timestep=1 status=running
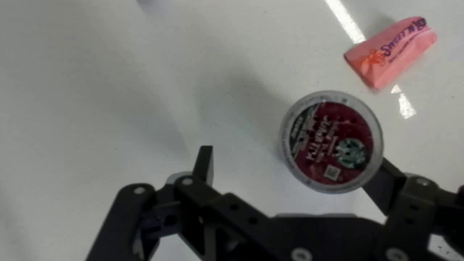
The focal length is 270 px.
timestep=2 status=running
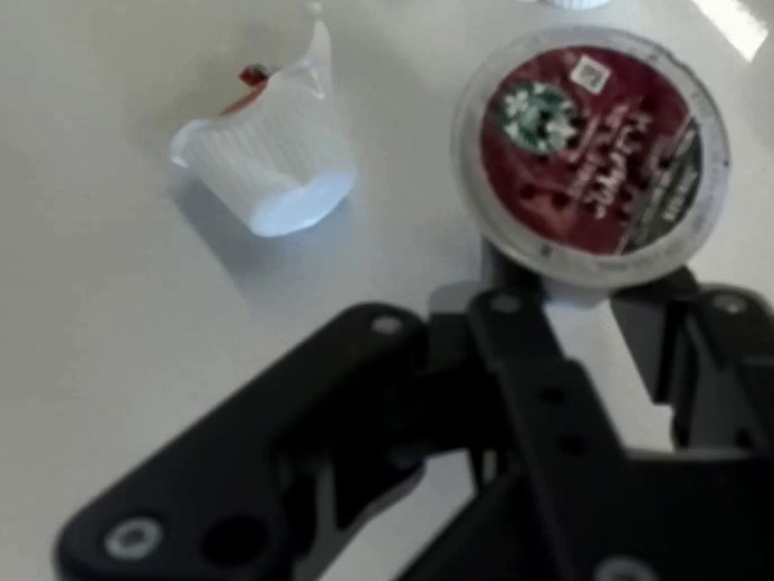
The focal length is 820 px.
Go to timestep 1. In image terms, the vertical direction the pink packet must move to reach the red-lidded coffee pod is down.
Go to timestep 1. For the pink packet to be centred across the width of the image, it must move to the left.
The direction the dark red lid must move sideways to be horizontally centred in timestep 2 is left.
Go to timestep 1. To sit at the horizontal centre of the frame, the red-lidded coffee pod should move left.
